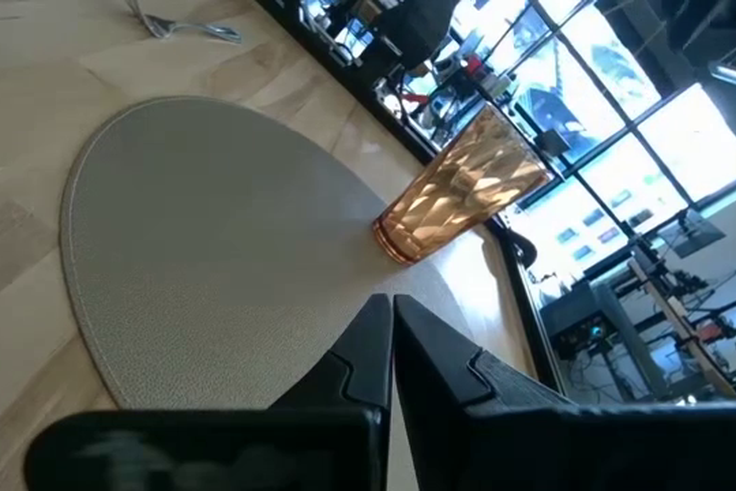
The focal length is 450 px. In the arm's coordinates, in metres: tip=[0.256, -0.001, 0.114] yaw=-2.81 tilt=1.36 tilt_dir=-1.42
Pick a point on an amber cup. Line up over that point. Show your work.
Amber cup: pixel (487, 169)
Going straight down, the gripper lands: below the picture
Error right in the picture ≈ 0.134 m
Error up in the picture ≈ 0.267 m
Picture right, in the arm's axes = (cos(yaw), sin(yaw)) = (cos(-2.81), sin(-2.81)) = (-0.946, -0.326)
Picture up, in the arm's axes = (-sin(yaw), cos(yaw)) = (0.326, -0.946)
Move = error right × picture right + error up × picture up = 0.134 × (-0.946, -0.326) + 0.267 × (0.326, -0.946) = (-0.040, -0.296) m
Target = tip + move = (0.256, -0.001) + (-0.040, -0.296) = (0.216, -0.297) m
Distance to move = √((-0.040)² + (-0.296)²) = 0.299 m
Lined up to begin with (within 0.02 m)? 0.299 ≥ 0.02, so no
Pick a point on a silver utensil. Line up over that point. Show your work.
Silver utensil: pixel (160, 26)
Going straight down, the gripper lands: below the picture
Error right in the picture ≈ -0.148 m
Error up in the picture ≈ 0.354 m
Picture right, in the arm's axes = (cos(yaw), sin(yaw)) = (cos(-2.81), sin(-2.81)) = (-0.946, -0.326)
Picture up, in the arm's axes = (-sin(yaw), cos(yaw)) = (0.326, -0.946)
Move = error right × picture right + error up × picture up = -0.148 × (-0.946, -0.326) + 0.354 × (0.326, -0.946) = (0.255, -0.287) m
Target = tip + move = (0.256, -0.001) + (0.255, -0.287) = (0.511, -0.288) m
Distance to move = √(0.255² + (-0.287)²) = 0.384 m
Lined up to begin with (within 0.02 m)? 0.384 ≥ 0.02, so no
